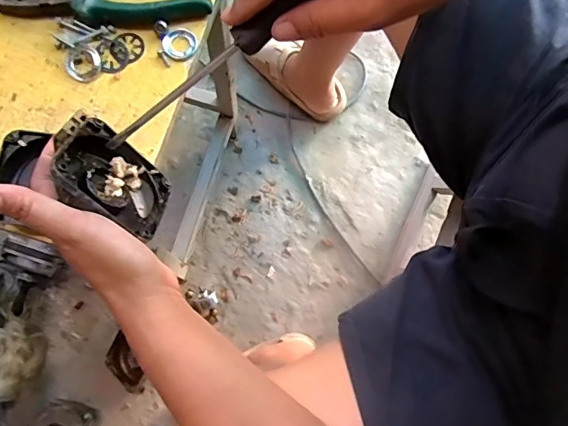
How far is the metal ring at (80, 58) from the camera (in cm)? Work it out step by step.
Opposite edges: (83, 44), (83, 83)
Real span ≈ 3.6 cm
Span in pixels = 83 - 44 = 39 px
Focal length ≈ 470 px
Depth = focal length · real span / span in pixels = 470 · 3.6 / 39 = 43.4 cm
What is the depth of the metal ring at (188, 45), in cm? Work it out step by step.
Opposite edges: (161, 44), (198, 44)
Real span ≈ 3.6 cm
Span in pixels = 198 - 161 = 37 px
Depth = focal length · real span / span in pixels = 470 · 3.6 / 37 = 45.7 cm
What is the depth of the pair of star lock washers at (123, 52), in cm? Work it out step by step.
Opposite edges: (100, 59), (145, 46)
Real span ≈ 4.4 cm
Span in pixels = √((145 - 100)² + (59 - 46)²) = 47 px
Depth = focal length · real span / span in pixels = 470 · 4.4 / 47 = 44.0 cm
